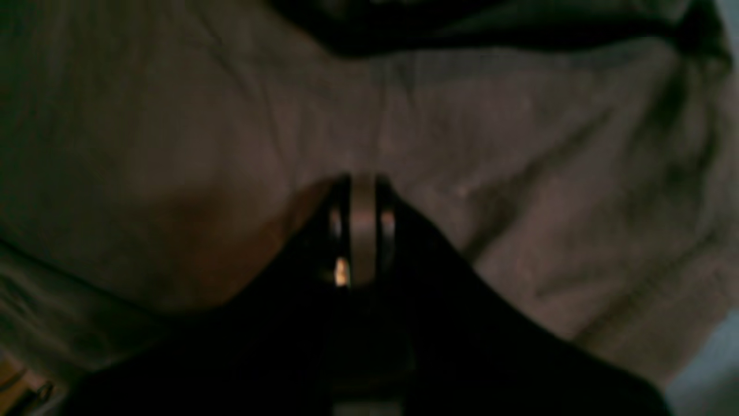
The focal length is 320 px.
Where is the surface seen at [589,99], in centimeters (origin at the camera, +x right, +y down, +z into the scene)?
(8.1, -4.0, 11.6)

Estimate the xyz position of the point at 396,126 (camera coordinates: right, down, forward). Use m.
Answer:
(0.011, -0.033, 0.127)

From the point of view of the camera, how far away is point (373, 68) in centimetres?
12.5

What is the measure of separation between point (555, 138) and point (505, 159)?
20mm

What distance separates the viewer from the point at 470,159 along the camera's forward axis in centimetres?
12.3

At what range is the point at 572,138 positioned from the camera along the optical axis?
0.118 metres

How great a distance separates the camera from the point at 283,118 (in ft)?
0.432

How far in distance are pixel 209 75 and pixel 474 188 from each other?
0.385ft

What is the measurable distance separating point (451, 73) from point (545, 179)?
54 mm

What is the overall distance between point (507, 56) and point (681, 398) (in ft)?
0.458

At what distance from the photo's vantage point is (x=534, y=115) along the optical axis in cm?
11.8

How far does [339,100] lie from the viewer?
0.129m

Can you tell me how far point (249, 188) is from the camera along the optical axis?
0.139 m

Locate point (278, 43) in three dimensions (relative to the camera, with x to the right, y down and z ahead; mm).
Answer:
(-36, -66, 125)

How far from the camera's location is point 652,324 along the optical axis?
0.114 metres

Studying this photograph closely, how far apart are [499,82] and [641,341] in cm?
10.8

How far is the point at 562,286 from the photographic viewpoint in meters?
0.122

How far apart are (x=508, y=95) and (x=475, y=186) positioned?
36 millimetres
